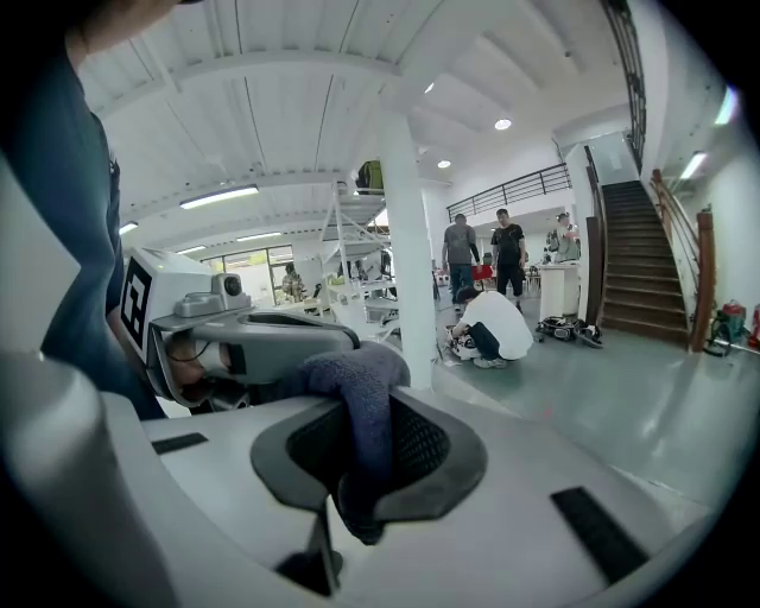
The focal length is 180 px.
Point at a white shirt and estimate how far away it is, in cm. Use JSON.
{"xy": [489, 309], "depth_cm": 122.6}
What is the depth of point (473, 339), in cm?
136.1
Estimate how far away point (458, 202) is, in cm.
703.3
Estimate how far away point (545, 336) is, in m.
1.549
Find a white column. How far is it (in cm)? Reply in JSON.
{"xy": [410, 241], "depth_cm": 142.0}
